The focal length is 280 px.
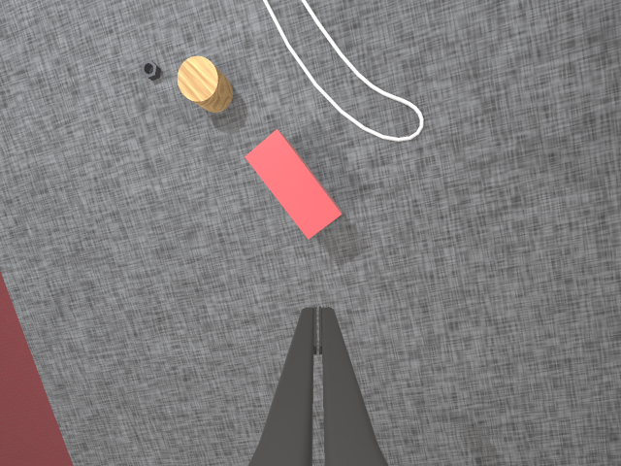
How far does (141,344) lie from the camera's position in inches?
14.01

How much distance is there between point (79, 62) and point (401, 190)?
1.265 ft

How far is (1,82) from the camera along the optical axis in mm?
327

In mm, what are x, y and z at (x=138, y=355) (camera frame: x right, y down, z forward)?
(-221, 158, 359)

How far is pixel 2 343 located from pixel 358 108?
219.0cm

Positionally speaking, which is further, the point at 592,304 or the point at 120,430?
the point at 120,430

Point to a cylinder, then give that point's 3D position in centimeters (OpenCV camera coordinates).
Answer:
[205,84], at (-10.0, -14.1, 26.6)

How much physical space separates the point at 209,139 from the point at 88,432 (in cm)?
43.2

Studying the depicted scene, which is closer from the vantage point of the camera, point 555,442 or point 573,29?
point 573,29

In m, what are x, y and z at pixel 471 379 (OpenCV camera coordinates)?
(0.182, 0.165, 0.316)

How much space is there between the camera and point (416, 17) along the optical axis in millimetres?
271

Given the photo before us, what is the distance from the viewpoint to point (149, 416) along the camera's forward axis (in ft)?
1.214

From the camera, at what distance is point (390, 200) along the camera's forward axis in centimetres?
29.8

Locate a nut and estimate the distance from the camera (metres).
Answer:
(147, 68), 0.302 metres

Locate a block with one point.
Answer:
[293,183]

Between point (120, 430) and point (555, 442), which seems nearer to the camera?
point (555, 442)

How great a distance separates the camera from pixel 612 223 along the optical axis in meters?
0.278

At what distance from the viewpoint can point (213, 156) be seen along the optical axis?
312 millimetres

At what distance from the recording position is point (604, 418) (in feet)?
1.003

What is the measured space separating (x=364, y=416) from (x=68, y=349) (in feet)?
1.514
